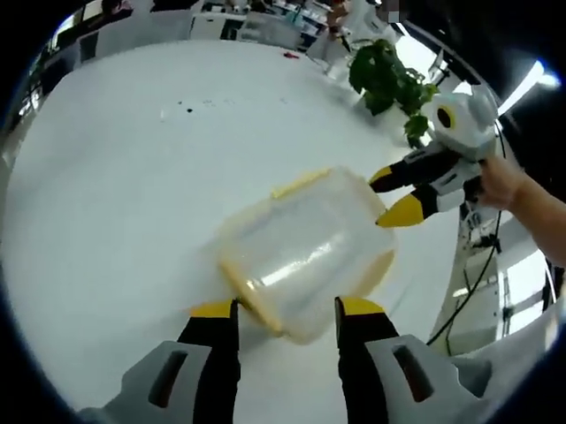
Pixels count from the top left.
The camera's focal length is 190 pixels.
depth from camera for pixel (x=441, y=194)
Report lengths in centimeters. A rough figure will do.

Around 13 cm.

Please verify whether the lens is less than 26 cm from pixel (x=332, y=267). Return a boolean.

true

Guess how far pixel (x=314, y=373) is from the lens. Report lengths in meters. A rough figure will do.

Looks like 0.15 m.

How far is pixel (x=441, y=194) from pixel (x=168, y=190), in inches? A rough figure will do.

Around 11 in, point to point.

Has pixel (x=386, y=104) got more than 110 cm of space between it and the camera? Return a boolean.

false

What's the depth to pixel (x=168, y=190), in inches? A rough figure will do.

Approximately 7 in.

